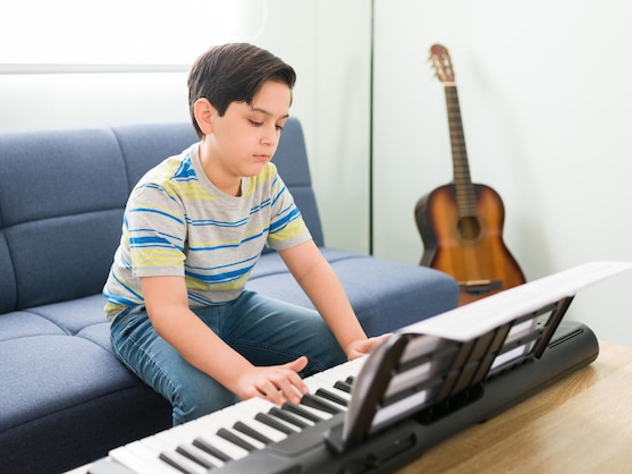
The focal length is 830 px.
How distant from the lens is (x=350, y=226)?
11.2ft

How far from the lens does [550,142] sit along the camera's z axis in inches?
111

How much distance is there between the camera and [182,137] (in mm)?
2480

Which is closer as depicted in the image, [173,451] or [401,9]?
[173,451]

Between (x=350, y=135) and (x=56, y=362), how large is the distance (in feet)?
6.26

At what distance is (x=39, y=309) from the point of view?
211 cm

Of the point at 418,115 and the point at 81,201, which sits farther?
the point at 418,115

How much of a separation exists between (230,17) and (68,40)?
2.03 ft

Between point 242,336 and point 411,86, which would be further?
point 411,86

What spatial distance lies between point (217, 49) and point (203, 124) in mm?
148

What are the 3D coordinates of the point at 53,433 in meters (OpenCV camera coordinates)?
(-0.50, 0.37, 1.56)

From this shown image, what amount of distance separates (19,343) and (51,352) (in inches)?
4.1

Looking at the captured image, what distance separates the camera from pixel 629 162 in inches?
104

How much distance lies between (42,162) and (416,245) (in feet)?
5.34

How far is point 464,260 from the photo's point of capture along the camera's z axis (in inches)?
110

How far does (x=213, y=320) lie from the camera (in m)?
1.73

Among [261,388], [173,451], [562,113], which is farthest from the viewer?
[562,113]

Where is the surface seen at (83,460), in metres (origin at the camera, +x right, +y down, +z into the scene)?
(-0.46, 0.44, 1.62)

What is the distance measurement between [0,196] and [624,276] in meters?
1.94

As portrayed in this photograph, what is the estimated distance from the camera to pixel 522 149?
292cm

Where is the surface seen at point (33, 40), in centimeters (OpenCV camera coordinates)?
(-81, -57, 236)

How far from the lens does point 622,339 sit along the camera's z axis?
2.76 meters

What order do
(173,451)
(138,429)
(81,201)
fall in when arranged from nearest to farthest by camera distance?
(173,451) < (138,429) < (81,201)
